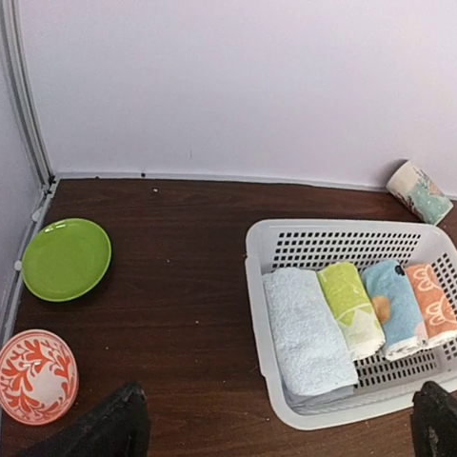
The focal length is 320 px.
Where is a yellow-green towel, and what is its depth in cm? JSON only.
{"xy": [342, 286], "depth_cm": 43.7}
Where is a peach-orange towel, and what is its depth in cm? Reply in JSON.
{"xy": [442, 327], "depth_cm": 42.7}
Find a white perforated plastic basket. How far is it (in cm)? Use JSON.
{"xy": [304, 243], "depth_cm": 45.4}
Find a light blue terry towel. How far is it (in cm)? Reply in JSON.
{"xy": [387, 283], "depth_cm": 43.9}
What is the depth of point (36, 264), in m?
0.391
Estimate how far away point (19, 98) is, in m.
0.388
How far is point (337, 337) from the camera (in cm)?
38.8
